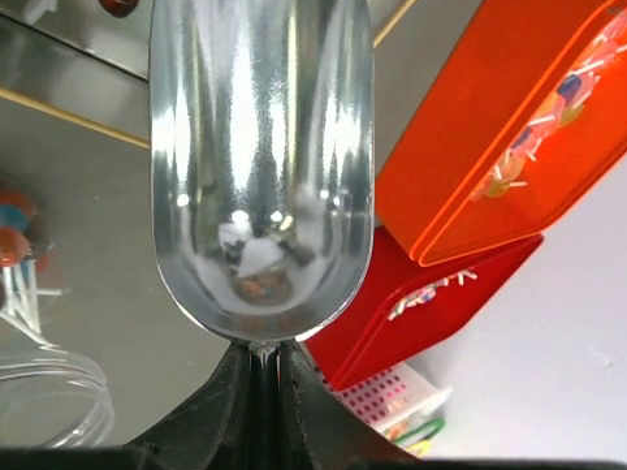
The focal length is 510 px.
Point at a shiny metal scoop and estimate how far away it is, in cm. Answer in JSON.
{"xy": [262, 69], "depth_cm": 11.7}
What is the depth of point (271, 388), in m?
0.112
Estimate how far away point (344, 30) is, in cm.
11.7
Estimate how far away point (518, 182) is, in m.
0.444
